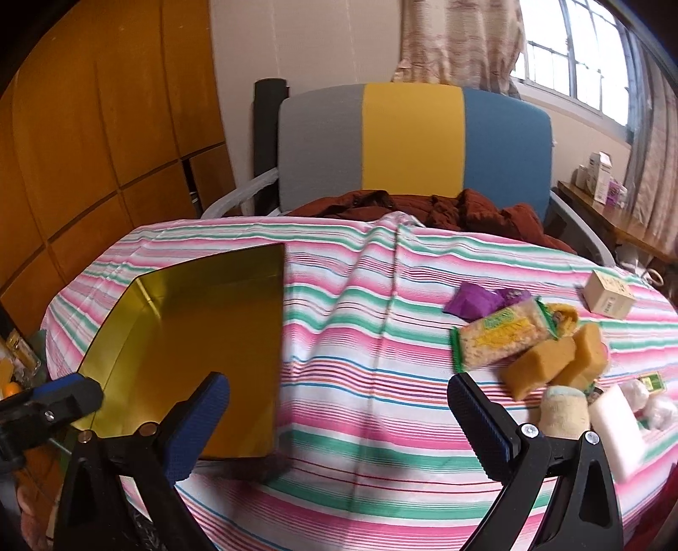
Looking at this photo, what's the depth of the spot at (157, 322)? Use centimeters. 32.0
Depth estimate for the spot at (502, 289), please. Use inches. 11.5
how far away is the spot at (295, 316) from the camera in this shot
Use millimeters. 305
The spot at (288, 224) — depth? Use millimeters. 510
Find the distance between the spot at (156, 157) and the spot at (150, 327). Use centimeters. 100.6
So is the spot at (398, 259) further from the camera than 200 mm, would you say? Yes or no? Yes
